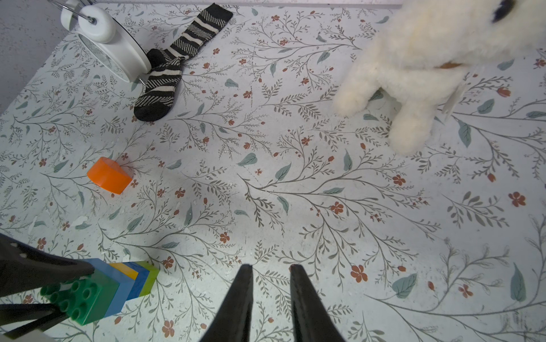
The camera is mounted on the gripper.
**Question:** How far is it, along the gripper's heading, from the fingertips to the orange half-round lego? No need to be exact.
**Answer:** about 8in

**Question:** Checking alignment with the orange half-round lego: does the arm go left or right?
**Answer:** left

